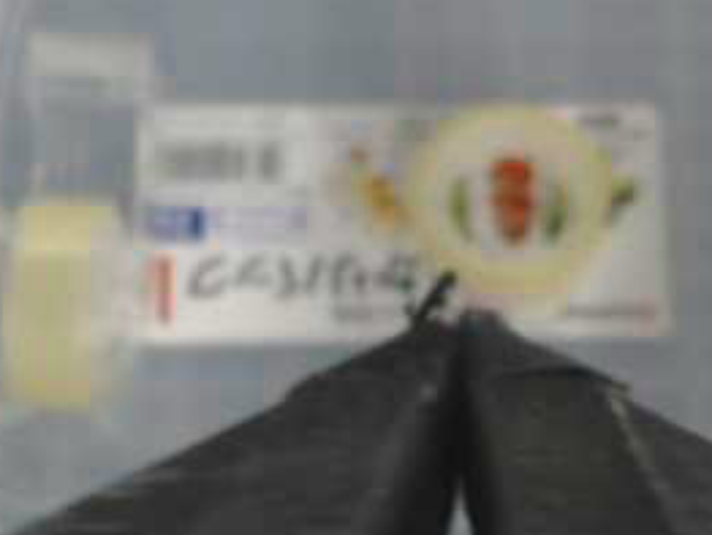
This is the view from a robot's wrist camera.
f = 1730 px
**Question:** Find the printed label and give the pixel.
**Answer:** (403, 218)

